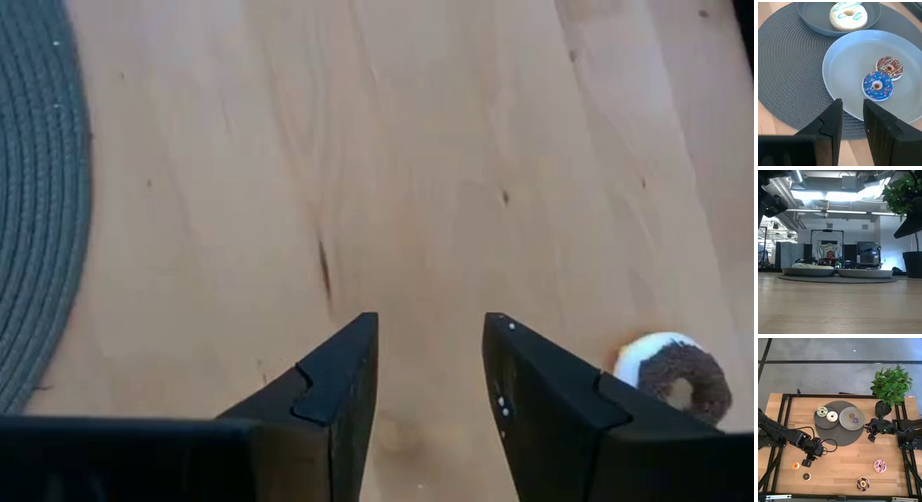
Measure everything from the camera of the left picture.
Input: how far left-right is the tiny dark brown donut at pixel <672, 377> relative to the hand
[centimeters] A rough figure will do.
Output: right by 12 centimeters
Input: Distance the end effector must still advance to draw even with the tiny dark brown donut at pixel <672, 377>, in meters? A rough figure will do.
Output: 0.07 meters
